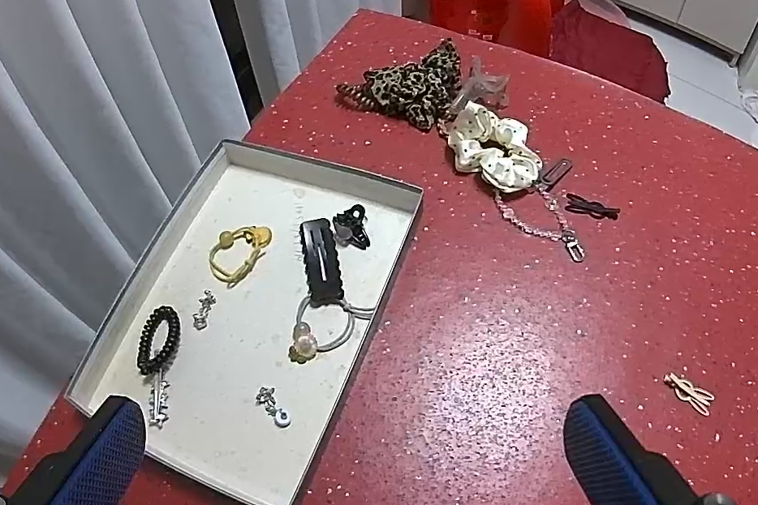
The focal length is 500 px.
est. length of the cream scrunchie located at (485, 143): 9.8 cm
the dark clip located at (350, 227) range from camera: 42.3 cm
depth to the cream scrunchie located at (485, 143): 47.8 cm
